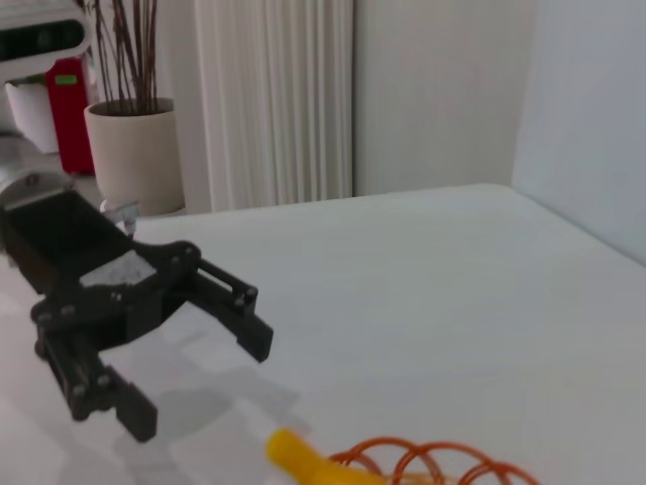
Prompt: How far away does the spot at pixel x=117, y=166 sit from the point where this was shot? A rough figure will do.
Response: Approximately 223 cm.

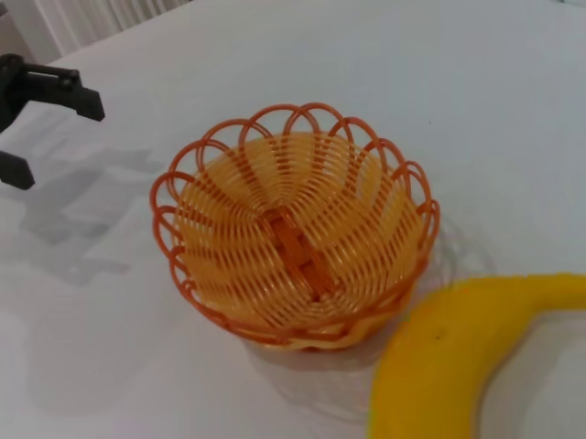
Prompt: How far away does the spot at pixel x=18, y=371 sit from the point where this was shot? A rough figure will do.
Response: Approximately 28 cm.

